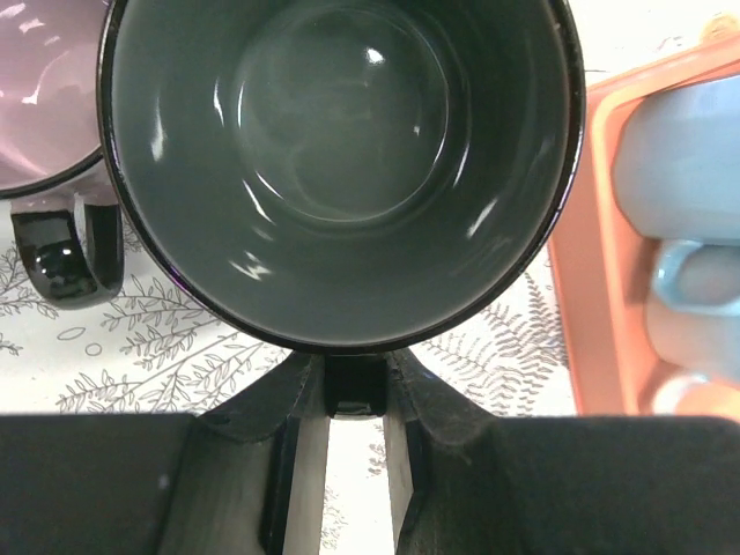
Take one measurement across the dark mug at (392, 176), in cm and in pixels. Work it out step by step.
Physical size ~ 9.1 cm
Opposite edges: (113, 176), (571, 176)
Apparent size = 571 - 113 = 458 px
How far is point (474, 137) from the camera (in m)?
0.118
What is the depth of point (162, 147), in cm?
9.7
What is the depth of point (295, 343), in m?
0.098
